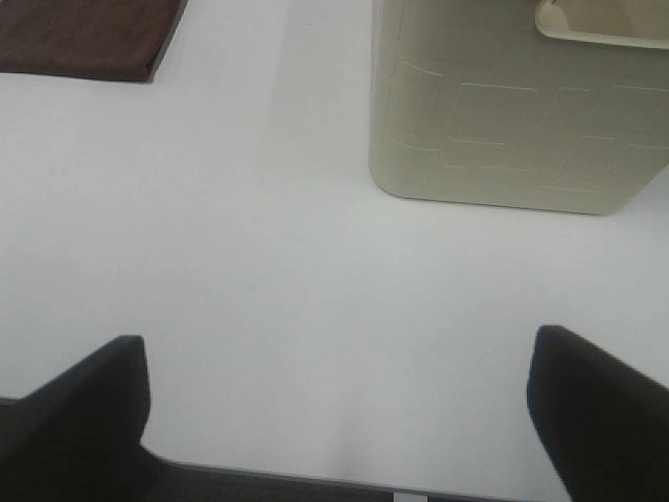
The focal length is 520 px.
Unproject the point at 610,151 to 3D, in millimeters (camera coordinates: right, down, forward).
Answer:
(181, -54, 346)

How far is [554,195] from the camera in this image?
39.7 cm

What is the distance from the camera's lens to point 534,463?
0.32 m

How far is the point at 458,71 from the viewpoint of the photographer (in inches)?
11.60

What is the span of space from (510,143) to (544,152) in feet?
0.08

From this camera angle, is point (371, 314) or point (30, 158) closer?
point (371, 314)

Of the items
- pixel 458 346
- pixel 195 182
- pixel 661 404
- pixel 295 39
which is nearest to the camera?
pixel 661 404

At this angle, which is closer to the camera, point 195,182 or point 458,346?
point 458,346

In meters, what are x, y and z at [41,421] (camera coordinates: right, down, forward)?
(-0.045, 0.029, 0.081)

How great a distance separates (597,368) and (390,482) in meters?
0.24

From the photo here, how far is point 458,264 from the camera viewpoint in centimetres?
39.3

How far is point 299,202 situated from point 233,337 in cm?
12.2

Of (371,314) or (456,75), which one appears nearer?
(456,75)

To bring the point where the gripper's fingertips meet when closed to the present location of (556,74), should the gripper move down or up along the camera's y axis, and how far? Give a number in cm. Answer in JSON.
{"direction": "up", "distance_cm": 11.8}

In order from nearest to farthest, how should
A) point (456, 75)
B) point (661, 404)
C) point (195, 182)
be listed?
point (661, 404)
point (456, 75)
point (195, 182)

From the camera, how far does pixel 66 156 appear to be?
43.0cm

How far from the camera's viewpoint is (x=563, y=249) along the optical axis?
0.41 metres

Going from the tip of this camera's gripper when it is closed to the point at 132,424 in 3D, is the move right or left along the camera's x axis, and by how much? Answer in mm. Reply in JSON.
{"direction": "left", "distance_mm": 43}

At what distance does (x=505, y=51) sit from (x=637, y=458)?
23.9 centimetres

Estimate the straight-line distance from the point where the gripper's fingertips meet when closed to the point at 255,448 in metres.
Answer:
0.22

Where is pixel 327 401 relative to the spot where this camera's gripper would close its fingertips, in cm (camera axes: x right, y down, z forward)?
(-0.5, 7.5, 21.1)

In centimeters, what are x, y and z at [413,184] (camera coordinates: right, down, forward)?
(6.1, -3.7, 40.2)

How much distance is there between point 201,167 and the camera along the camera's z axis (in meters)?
0.43

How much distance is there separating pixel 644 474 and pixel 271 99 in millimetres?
444

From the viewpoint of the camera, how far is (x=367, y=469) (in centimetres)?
31.1

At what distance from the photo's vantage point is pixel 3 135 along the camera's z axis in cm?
43.8

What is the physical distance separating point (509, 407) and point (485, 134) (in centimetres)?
17.6
